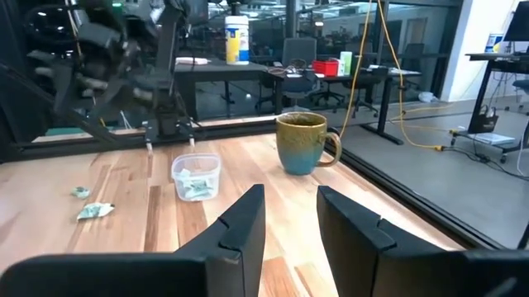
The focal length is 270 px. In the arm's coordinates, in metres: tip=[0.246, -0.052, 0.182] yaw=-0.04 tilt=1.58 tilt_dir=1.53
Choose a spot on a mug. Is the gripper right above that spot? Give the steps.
Mug: pixel (302, 134)
Spot straight below the gripper: below the picture
Error right in the picture ≈ 0.049 m
Error up in the picture ≈ 0.380 m
Picture right, in the arm's axes = (cos(yaw), sin(yaw)) = (cos(-0.04), sin(-0.04)) = (0.999, -0.040)
Picture up, in the arm's axes = (-sin(yaw), cos(yaw)) = (0.040, 0.999)
Move = error right × picture right + error up × picture up = 0.049 × (0.999, -0.040) + 0.380 × (0.040, 0.999) = (0.064, 0.378) m
Target = tip + move = (0.246, -0.052) + (0.064, 0.378) = (0.310, 0.326) m
Distance to move = √(0.064² + 0.378²) = 0.383 m
Lined up (within 0.02 m)? 0.383 ≥ 0.02, so no
